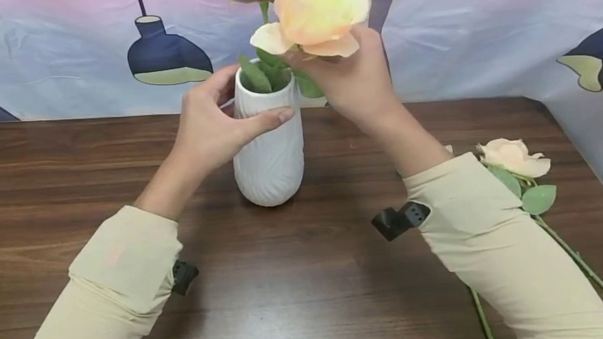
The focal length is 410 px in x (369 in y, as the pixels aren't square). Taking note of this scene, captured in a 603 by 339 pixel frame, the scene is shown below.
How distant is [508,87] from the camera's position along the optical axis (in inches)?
27.46

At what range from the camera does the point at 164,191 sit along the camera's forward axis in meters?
0.359

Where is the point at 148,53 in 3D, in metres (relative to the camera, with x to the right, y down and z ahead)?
(-0.203, -0.171, 0.523)

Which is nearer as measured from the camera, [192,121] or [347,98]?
[347,98]

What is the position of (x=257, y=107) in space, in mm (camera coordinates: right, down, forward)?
(-42, -66, 386)

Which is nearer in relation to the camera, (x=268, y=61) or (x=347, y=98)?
(x=347, y=98)

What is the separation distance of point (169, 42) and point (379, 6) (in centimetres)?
28.0

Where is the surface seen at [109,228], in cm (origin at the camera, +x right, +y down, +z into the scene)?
(-15.5, 5.3, 33.1)

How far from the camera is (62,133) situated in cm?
63.9

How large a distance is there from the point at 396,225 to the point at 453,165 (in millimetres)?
94

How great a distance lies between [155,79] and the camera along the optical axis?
0.575m

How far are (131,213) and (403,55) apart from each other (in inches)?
17.70

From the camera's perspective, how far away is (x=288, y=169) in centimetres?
49.0

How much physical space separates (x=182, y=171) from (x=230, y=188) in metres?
0.226

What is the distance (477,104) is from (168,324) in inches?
24.92

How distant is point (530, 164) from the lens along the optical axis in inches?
23.33

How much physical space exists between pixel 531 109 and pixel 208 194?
55.9 cm

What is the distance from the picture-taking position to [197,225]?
21.83 inches

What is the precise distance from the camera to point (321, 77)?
34.3cm

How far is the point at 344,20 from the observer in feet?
0.954
